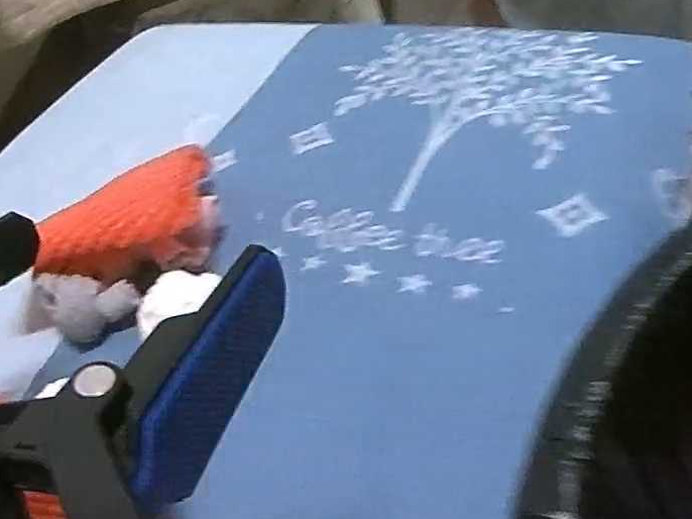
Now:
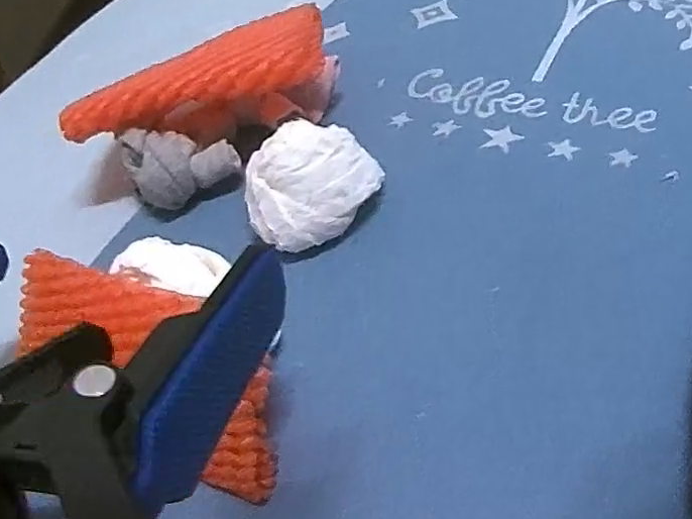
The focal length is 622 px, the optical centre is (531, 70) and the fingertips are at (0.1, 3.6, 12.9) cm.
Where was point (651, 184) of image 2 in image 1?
[489, 318]
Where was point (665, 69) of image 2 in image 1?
[517, 192]
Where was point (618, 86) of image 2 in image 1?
[471, 214]
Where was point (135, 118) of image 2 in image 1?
[45, 265]
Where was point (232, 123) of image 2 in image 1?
[131, 262]
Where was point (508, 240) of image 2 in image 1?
[359, 377]
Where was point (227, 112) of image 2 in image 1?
[124, 254]
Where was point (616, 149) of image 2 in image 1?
[462, 283]
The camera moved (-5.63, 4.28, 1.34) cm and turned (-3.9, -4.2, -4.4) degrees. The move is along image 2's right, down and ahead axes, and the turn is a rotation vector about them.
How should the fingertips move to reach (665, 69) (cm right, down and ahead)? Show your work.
In image 1: (517, 192)
Lens distortion: small
Without the rotation = (517, 192) rotated by (3.9, 4.2, 4.4) degrees = (555, 149)
Disparity in x = 555 − 665 = -110 px
Pixels from centre = 555 − 531 = 24 px
Depth = (focal length × move right − pixels from centre × move ahead) ÷ disparity = (622 × (-5.63) − 24 × 1.34) ÷ (-110) = (-3501.86 − 32.16) ÷ (-110) = -3534.02 ÷ (-110) = 32.1 cm
Right of the camera = (x − centre x) × depth ÷ focal length = (665 − 531) × 32.1 ÷ 622 = 6.9 cm
Down from the camera = (y − centre y) × depth ÷ focal length = (69 − 70) × 32.1 ÷ 622 = -0.1 cm
Offset = (right, down, depth) − fingertips = (6.9, -0.1, 32.1) − (0.1, 3.6, 12.9) = (6.8, -3.7, 19.2) cm
If I closed now, would that point be between the fingertips? no
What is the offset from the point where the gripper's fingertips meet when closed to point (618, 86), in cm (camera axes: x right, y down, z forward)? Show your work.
In image 1: (471, 214)
Lens distortion: small
Without the rotation = (471, 214) rotated by (3.9, 4.2, 4.4) degrees = (508, 166)
Disparity in x = 508 − 618 = -110 px
Pixels from centre = 508 − 531 = -23 px
Depth = (focal length × move right − pixels from centre × move ahead) ÷ disparity = (622 × (-5.63) − (-23) × 1.34) ÷ (-110) = (-3501.86 − (-30.82)) ÷ (-110) = -3471.04 ÷ (-110) = 31.6 cm
Right of the camera = (x − centre x) × depth ÷ focal length = (618 − 531) × 31.6 ÷ 622 = 4.4 cm
Down from the camera = (y − centre y) × depth ÷ focal length = (86 − 70) × 31.6 ÷ 622 = 0.8 cm
Offset = (right, down, depth) − fingertips = (4.4, 0.8, 31.6) − (0.1, 3.6, 12.9) = (4.3, -2.8, 18.7) cm
If I closed now, would that point be between the fingertips? no
